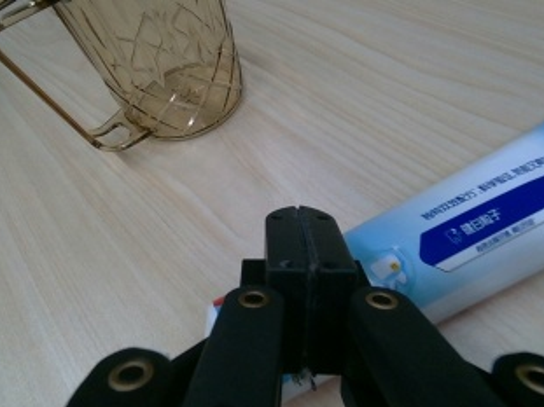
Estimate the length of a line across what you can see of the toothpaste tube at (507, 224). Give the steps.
Actual size ≈ 4.3 cm
Edge pixels: (473, 164), (534, 272)
Apparent size = √((534 − 473)² + (272 − 164)²) = 124 px
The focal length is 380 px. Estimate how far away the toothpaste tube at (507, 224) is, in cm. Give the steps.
Depth = focal length × actual size ÷ apparent size = 380 × 4.3 ÷ 124 = 13.2 cm
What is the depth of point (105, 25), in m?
0.153
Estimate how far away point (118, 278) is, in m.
0.171
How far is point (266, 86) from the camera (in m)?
0.224
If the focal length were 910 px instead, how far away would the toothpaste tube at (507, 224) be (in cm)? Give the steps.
Depth = focal length × actual size ÷ apparent size = 910 × 4.3 ÷ 124 = 31.6 cm
